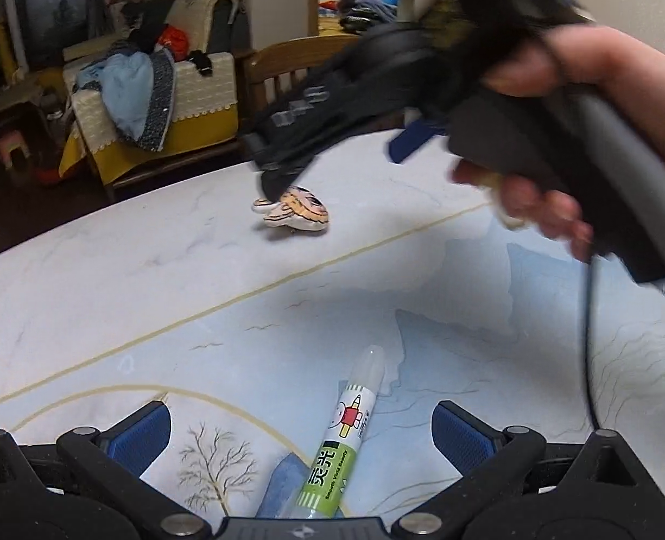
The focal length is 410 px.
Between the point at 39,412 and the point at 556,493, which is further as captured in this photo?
the point at 39,412

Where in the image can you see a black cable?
[588, 357]

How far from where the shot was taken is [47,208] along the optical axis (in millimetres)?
1699

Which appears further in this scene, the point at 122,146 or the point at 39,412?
the point at 122,146

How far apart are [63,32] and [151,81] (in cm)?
321.3

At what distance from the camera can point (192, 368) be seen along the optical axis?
0.744 ft

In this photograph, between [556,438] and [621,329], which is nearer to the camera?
[556,438]

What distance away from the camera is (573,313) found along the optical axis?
0.27m

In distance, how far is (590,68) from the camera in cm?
10.5

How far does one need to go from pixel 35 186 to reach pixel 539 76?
255.8cm

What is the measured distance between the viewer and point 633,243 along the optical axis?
11.1cm

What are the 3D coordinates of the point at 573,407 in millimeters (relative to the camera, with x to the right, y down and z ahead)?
(152, 81, 211)

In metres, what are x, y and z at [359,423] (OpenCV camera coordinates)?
(0.014, 0.074, 0.187)

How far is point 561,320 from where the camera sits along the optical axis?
26.5 centimetres

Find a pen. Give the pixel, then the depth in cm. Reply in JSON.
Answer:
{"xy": [344, 434], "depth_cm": 18.1}

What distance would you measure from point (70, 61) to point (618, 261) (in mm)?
4565

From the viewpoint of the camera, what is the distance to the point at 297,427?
20.2 cm

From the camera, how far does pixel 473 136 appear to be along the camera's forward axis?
6.11 inches

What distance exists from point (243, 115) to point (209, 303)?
5.617ft
